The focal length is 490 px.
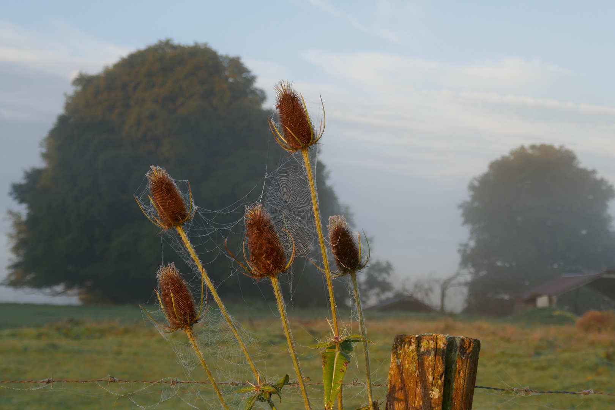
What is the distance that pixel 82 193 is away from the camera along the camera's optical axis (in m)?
30.5

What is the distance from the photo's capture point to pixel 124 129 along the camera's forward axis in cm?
3331

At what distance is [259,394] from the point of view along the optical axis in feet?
8.96

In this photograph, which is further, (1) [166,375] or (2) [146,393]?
(1) [166,375]

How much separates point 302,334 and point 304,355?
203 cm

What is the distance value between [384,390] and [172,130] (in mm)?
25786

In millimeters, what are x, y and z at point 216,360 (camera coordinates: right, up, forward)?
(-2573, -4418, 13906)

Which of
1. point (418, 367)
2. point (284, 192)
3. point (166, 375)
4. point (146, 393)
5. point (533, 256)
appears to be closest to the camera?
point (418, 367)

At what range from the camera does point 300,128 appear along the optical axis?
2793 millimetres

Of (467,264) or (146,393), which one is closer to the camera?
(146,393)

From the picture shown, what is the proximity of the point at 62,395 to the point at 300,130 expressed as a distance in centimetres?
873

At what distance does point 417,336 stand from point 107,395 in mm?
8901

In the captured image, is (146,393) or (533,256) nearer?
(146,393)

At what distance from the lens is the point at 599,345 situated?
17.2m

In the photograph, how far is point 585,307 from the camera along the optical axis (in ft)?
127

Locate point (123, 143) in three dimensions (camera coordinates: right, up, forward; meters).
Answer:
(-12.44, 4.15, 33.09)

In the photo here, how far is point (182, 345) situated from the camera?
13070mm

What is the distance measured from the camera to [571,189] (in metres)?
56.1

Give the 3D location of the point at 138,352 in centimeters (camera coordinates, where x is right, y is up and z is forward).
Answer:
(-481, -420, 1395)

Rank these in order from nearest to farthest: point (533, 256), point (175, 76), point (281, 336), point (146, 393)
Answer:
1. point (146, 393)
2. point (281, 336)
3. point (175, 76)
4. point (533, 256)

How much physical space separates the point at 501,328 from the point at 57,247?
2564cm

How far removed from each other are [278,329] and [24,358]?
332 inches

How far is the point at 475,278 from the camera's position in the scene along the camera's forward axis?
52469 millimetres
